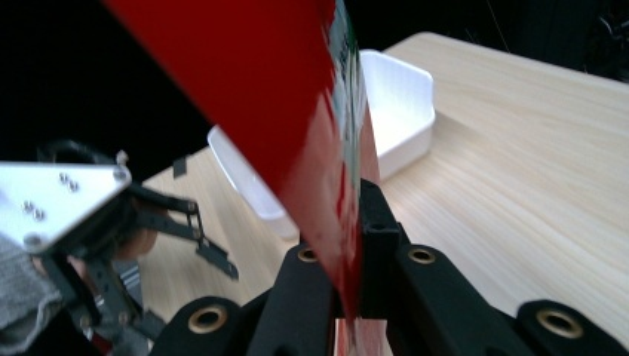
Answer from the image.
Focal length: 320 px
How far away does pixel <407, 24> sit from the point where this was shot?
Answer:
That's 1397 millimeters.
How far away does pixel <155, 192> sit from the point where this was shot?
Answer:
That's 247 millimeters.
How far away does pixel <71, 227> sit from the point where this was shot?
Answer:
That's 189 millimeters.
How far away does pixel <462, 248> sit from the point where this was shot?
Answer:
That's 291 millimeters.
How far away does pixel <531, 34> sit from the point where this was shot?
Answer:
That's 1171 millimeters.
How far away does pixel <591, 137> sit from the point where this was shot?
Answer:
That's 336 millimeters.
